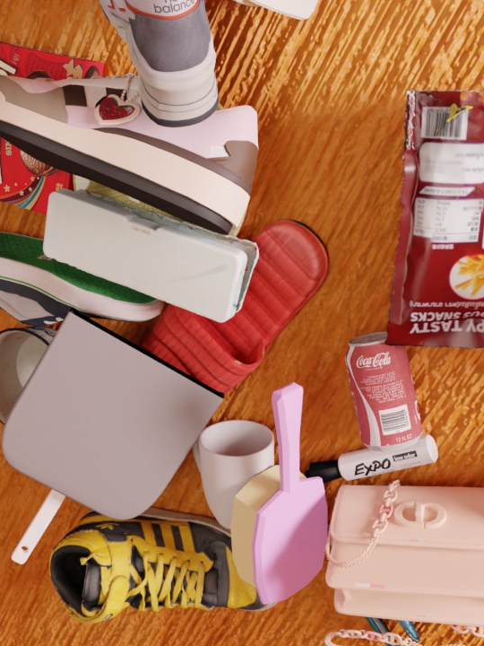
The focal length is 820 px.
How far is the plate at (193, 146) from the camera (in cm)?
77.4
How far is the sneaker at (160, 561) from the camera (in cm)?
82.8
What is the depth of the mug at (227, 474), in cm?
80.7
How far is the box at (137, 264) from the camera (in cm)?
74.3
